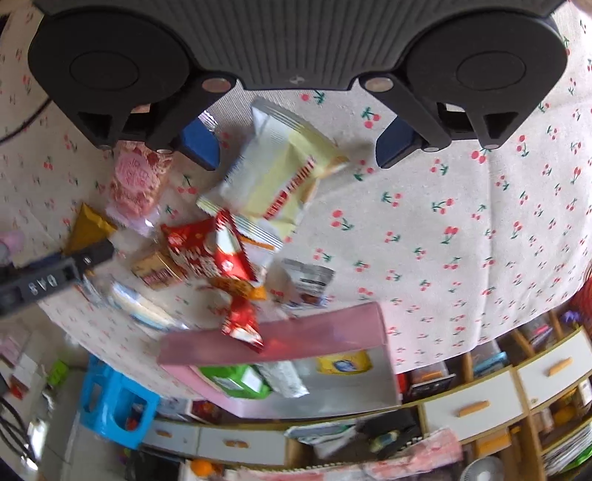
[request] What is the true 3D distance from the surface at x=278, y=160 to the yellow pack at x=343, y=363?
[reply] Just about 8.6 inches.
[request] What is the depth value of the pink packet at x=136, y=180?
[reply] Looks like 5.6 inches.
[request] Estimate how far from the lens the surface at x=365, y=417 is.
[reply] 32.6 inches or so.
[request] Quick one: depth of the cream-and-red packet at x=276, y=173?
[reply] The camera is 5.6 inches from the cream-and-red packet at x=276, y=173.
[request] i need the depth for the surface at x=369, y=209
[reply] The camera is 7.1 inches from the surface at x=369, y=209.
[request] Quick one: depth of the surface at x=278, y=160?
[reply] Roughly 5.4 inches.
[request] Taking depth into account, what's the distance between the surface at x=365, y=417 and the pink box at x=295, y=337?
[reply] approx 34.8 inches
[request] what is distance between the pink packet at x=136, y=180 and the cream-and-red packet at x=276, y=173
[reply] 3.4 inches or so.
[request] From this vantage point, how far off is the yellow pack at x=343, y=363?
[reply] It's about 10.2 inches away.
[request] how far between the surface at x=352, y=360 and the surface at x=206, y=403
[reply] roughly 55.6 inches
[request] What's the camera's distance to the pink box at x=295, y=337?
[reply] Its depth is about 9.1 inches.
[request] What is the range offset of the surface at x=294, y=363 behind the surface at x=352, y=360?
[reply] The surface at x=294, y=363 is 2.3 inches farther back.
